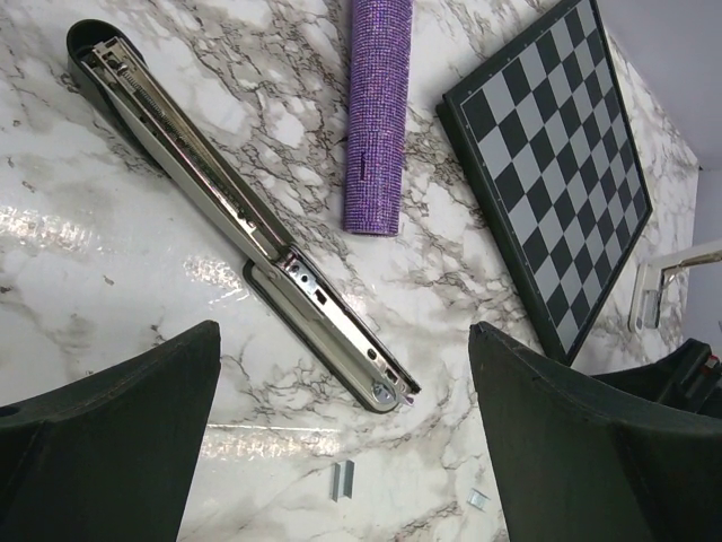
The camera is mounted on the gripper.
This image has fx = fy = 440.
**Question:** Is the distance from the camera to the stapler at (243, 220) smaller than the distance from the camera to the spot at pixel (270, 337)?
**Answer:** yes

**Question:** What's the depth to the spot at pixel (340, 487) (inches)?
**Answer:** roughly 12.3 in

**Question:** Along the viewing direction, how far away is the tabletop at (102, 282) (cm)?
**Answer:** roughly 22.0 cm

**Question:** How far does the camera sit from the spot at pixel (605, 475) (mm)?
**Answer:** roughly 67 mm

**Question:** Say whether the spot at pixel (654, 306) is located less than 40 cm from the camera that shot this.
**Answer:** no

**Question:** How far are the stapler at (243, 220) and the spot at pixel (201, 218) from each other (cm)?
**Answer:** roughly 2.9 cm

